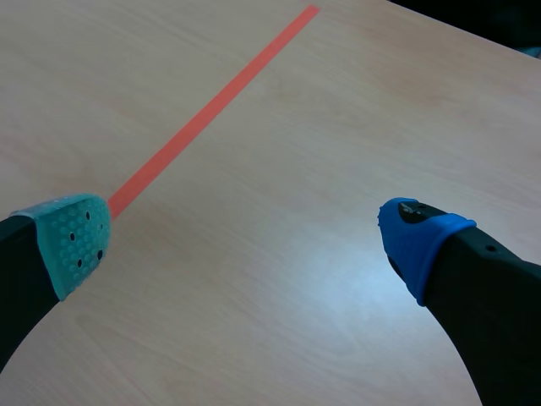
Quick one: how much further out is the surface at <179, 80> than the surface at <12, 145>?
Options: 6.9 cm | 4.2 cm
6.9 cm
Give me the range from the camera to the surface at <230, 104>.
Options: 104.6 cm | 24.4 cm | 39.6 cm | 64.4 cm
39.6 cm
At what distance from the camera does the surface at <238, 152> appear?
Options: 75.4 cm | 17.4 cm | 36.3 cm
36.3 cm
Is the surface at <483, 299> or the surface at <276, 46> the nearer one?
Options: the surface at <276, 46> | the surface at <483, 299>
the surface at <483, 299>
